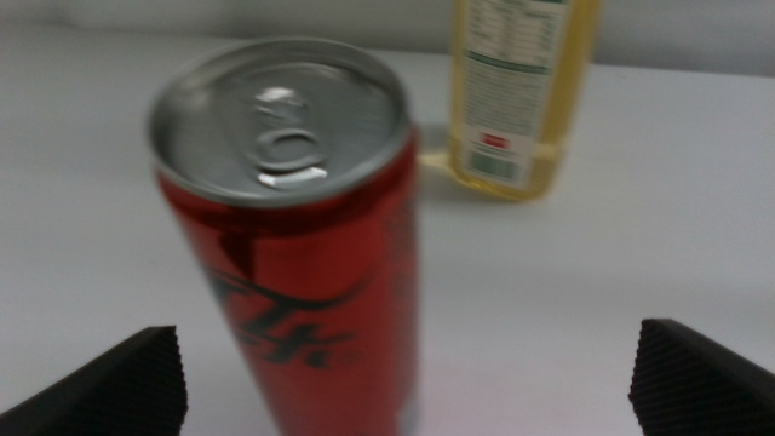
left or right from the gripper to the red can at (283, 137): left
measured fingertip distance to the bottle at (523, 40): 16.1 centimetres
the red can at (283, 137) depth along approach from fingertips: 2.6 centimetres
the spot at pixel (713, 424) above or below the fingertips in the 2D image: below
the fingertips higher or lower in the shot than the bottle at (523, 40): lower
